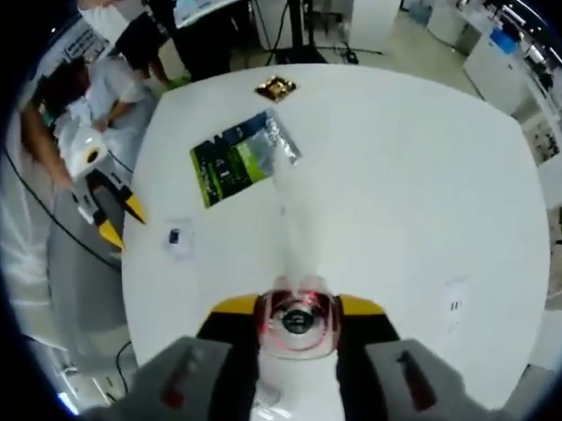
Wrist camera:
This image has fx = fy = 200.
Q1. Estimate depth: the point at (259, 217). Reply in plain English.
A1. The camera is separated from the point at (259, 217) by 26.1 cm.

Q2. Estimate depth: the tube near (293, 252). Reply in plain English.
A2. The camera is separated from the tube near (293, 252) by 24.4 cm.

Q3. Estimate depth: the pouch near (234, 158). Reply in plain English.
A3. The camera is separated from the pouch near (234, 158) by 28.4 cm.

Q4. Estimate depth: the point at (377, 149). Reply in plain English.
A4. The camera is separated from the point at (377, 149) by 26.1 cm.

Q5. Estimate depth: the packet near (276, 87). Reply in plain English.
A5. The camera is separated from the packet near (276, 87) by 31.3 cm.

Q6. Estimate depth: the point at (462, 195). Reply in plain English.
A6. The camera is separated from the point at (462, 195) by 22.3 cm.

